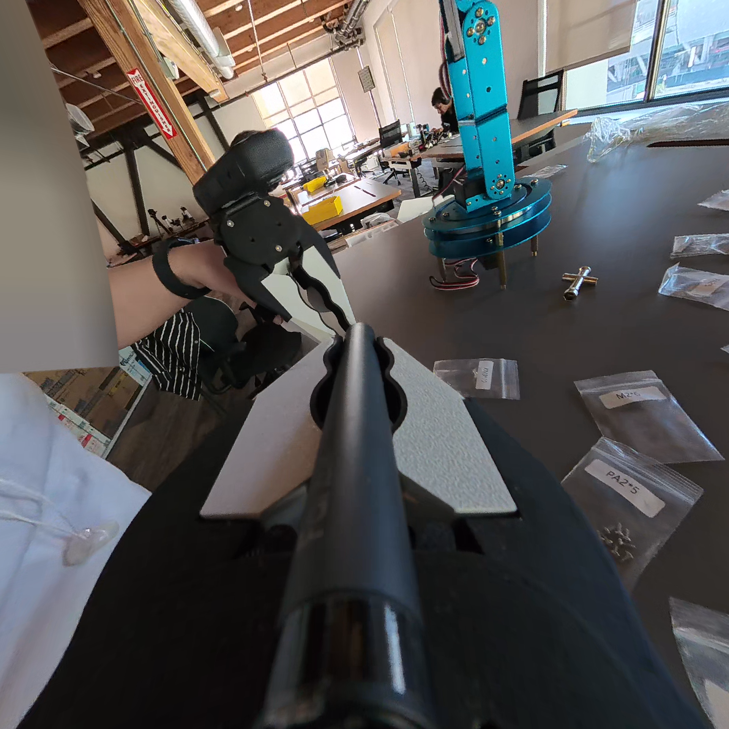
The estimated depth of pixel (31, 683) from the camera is 0.151 metres.
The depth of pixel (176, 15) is 4.209 metres.
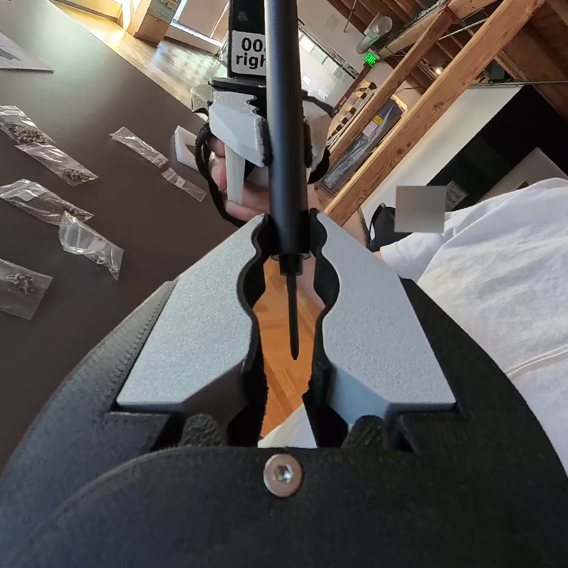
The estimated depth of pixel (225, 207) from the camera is 0.262 metres.
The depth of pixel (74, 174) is 0.337 metres.
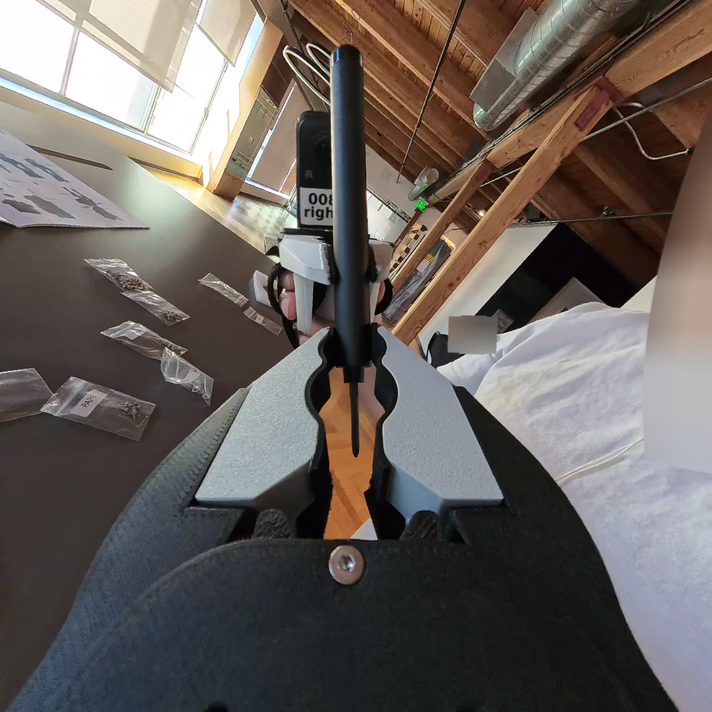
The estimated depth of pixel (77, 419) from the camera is 0.208 metres.
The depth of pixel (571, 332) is 0.292 metres.
